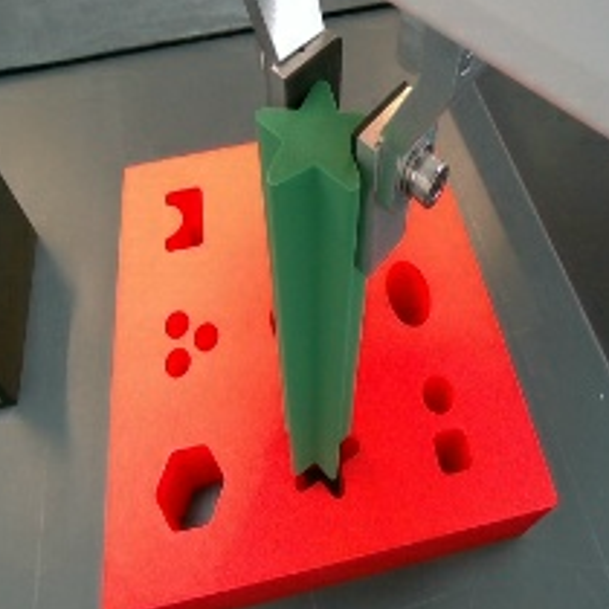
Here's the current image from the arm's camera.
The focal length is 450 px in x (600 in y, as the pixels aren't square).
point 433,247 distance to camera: 291 mm.
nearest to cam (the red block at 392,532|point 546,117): The red block at 392,532.
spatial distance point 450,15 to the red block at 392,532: 192 mm.
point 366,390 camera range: 253 mm.
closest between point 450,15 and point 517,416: Point 450,15.
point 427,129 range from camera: 105 mm.
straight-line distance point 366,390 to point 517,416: 82 mm.
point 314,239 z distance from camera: 137 mm.
